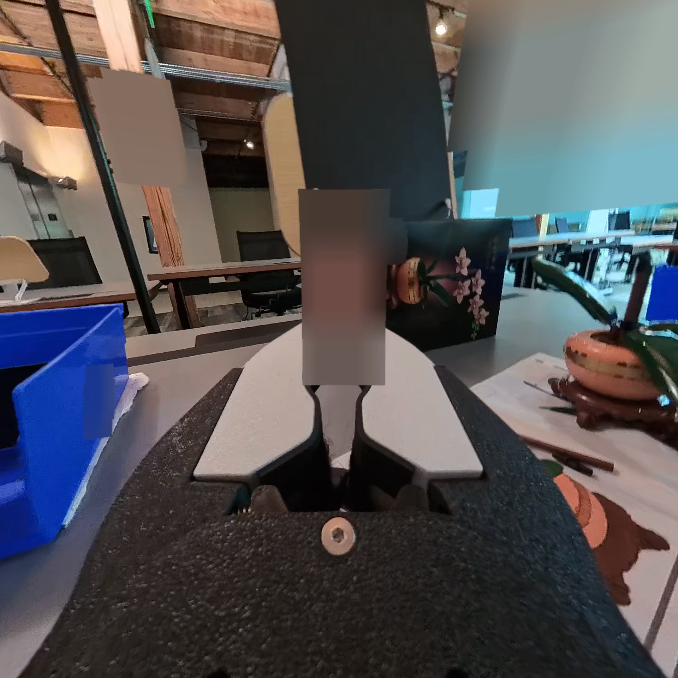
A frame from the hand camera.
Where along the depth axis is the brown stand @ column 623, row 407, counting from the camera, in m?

Close to 0.235 m.

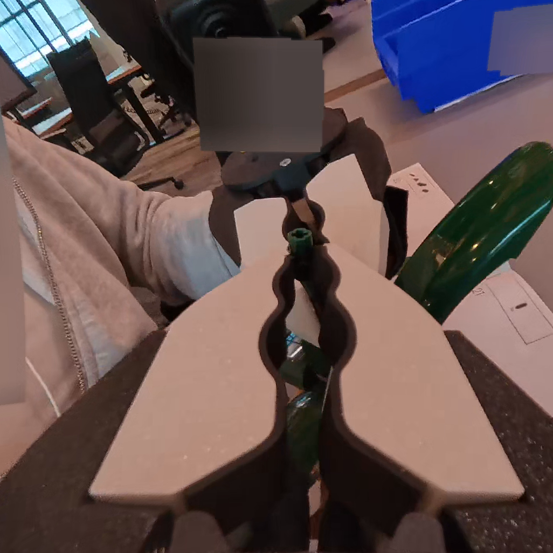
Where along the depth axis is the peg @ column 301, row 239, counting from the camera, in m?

Close to 0.135 m.

